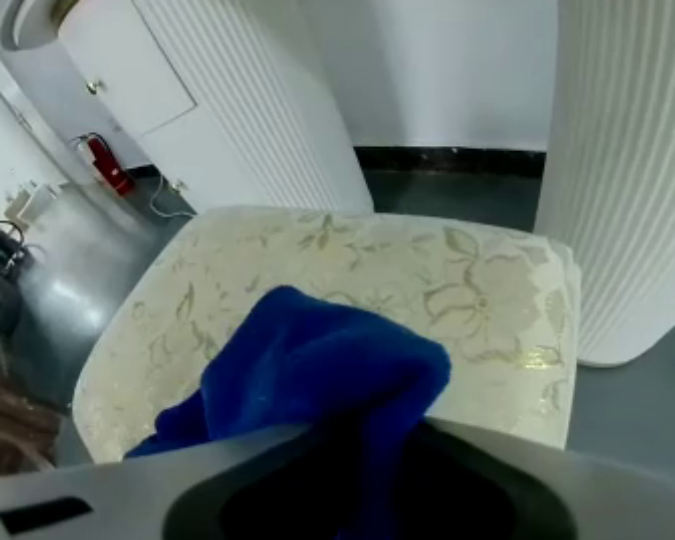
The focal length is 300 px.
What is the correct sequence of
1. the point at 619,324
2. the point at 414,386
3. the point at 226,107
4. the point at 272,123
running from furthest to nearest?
the point at 272,123 → the point at 226,107 → the point at 619,324 → the point at 414,386

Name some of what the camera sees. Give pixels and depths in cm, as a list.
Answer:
- seat (471, 282): 14.7 cm
- cloth (312, 374): 10.3 cm

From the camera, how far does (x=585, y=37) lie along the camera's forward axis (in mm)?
165

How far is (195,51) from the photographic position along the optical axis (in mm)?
357

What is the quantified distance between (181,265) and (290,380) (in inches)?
7.58

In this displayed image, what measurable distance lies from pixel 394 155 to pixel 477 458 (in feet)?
3.08

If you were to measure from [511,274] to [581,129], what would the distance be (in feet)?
0.70

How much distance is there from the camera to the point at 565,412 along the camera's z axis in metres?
0.10

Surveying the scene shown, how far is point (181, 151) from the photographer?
0.48 m

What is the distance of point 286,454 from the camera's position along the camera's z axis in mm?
76

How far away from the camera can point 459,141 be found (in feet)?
2.49

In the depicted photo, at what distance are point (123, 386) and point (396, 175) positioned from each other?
2.972 feet

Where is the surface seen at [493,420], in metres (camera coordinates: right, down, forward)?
(0.062, 0.062, 0.107)

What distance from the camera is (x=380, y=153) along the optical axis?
0.92 meters

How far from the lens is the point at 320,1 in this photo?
0.59 meters

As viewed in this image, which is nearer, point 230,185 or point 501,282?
point 501,282

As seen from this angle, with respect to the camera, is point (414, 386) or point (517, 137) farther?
point (517, 137)

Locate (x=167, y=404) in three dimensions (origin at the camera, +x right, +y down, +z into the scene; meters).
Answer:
(-0.106, 0.082, 0.170)
